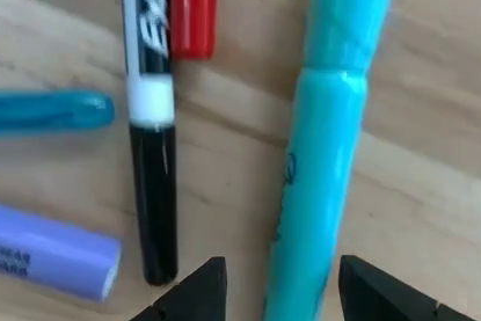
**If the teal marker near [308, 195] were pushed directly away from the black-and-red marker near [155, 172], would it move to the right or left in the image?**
right

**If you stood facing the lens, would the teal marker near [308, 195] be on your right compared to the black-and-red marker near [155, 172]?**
no

